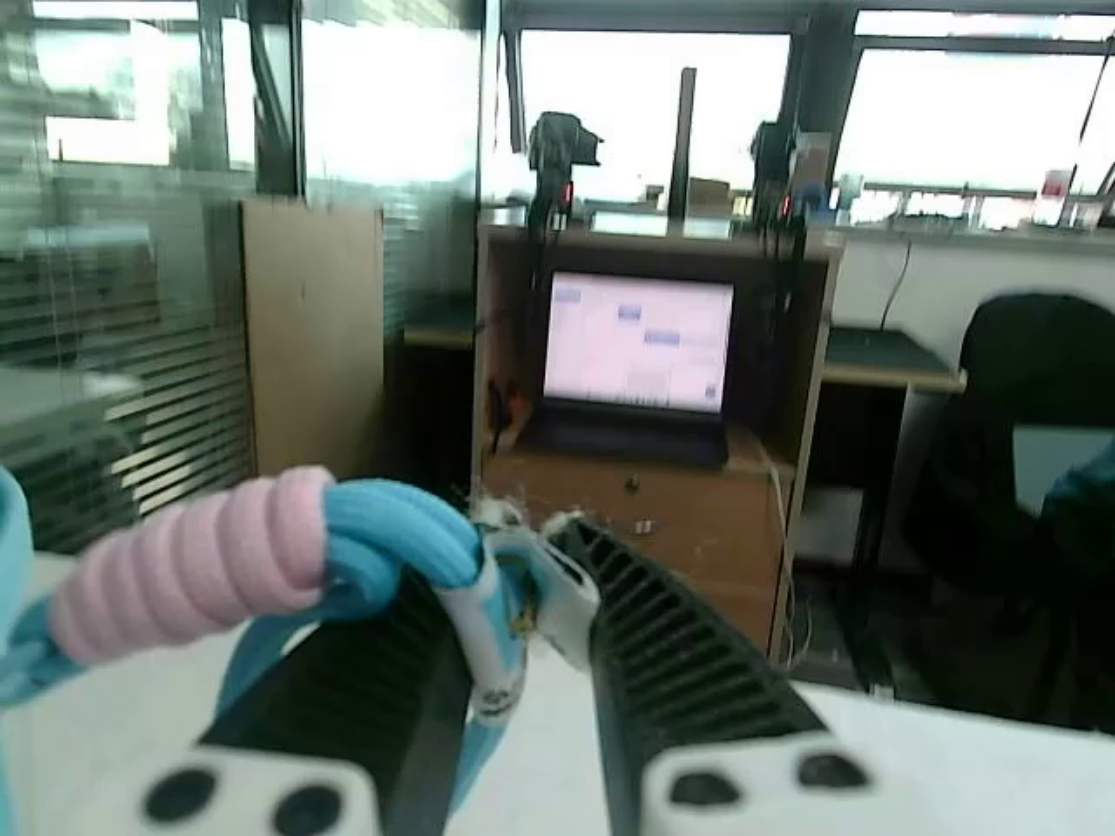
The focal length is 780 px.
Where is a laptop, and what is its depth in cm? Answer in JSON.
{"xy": [636, 347], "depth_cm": 142.7}
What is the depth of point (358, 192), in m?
1.452
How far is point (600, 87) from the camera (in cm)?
227.9
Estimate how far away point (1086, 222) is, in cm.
219.0
